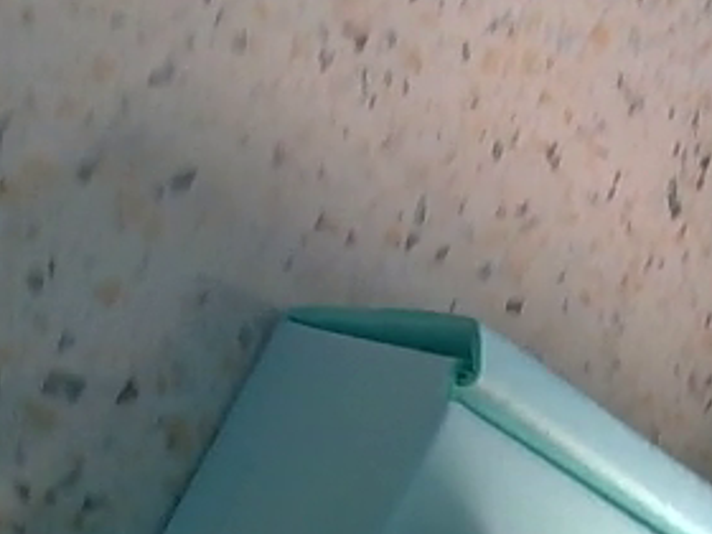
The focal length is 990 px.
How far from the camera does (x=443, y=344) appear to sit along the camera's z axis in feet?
0.32

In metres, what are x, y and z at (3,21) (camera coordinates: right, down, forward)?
(-0.040, -0.028, 0.111)

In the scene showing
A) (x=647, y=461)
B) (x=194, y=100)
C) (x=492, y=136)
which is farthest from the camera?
(x=492, y=136)

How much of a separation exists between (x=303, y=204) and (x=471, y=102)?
3.0cm

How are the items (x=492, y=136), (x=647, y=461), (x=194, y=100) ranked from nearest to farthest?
(x=647, y=461) < (x=194, y=100) < (x=492, y=136)

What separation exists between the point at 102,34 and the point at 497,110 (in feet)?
0.19

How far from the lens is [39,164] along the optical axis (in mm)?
113

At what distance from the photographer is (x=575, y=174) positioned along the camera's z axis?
0.15m

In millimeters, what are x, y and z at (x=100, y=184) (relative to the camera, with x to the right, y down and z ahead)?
(-30, -10, 117)

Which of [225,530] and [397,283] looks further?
[397,283]

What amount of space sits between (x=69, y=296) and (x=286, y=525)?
1.50 inches

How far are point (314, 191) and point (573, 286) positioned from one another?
0.148ft

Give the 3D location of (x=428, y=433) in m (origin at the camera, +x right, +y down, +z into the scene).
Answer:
(0.006, 0.015, 0.089)

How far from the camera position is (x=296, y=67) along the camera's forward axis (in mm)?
128

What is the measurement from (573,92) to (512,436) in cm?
7.3

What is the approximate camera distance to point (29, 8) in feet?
0.37

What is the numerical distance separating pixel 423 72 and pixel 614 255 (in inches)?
1.70

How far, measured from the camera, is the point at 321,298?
0.13m

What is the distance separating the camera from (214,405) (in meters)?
0.12

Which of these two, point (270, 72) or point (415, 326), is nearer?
point (415, 326)

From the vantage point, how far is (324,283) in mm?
131

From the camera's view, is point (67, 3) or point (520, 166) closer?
point (67, 3)

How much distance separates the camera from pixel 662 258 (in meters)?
0.16
